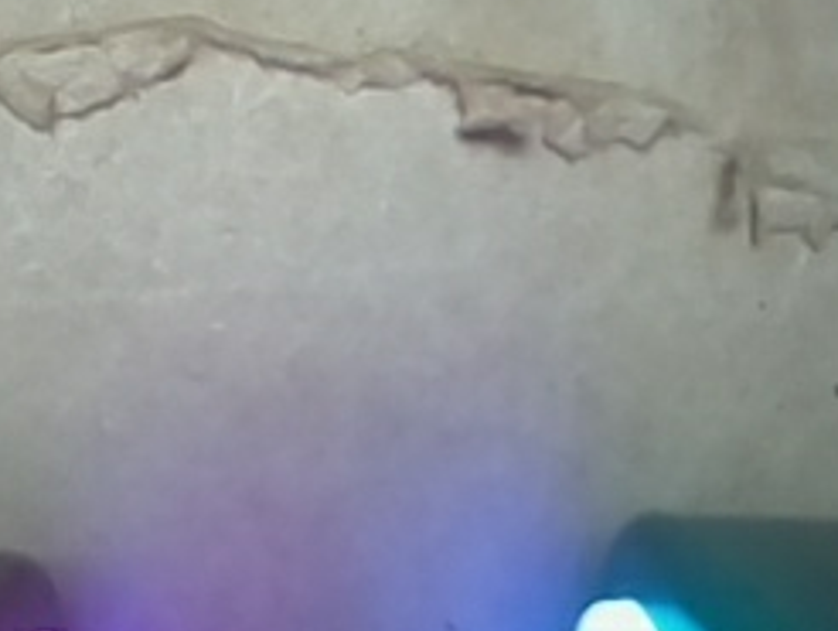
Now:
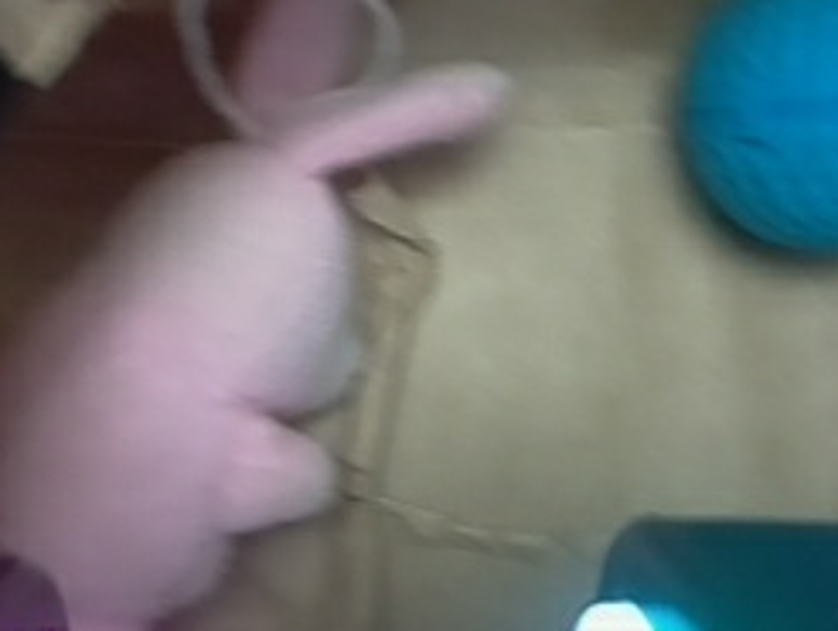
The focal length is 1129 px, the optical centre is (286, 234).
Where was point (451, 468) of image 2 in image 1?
out of view
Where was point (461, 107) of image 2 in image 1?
out of view
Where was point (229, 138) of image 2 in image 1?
out of view
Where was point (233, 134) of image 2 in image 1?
out of view
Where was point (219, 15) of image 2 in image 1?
out of view
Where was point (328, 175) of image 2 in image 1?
out of view
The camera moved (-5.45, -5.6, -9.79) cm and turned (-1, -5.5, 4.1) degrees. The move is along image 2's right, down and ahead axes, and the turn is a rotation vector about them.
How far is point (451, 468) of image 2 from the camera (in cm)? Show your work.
In image 1: out of view, so can't triangulate
Estimated depth ≈ 16.9 cm
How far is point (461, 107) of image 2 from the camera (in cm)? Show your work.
In image 1: out of view, so can't triangulate
Estimated depth ≈ 14.5 cm
